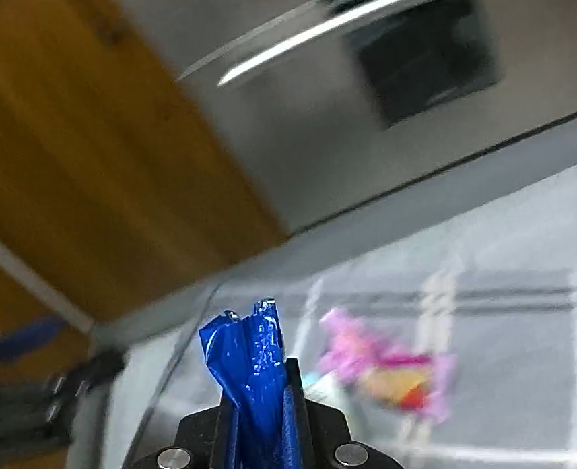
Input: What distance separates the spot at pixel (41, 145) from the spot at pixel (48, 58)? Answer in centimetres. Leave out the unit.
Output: 13.5
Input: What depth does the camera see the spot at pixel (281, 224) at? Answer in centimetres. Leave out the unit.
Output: 66.9
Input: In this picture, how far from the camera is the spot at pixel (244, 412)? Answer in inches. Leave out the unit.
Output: 3.7
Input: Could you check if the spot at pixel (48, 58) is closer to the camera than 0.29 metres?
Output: no
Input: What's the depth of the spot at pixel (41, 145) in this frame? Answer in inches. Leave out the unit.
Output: 20.4
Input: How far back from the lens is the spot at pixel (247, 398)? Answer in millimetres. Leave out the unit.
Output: 96
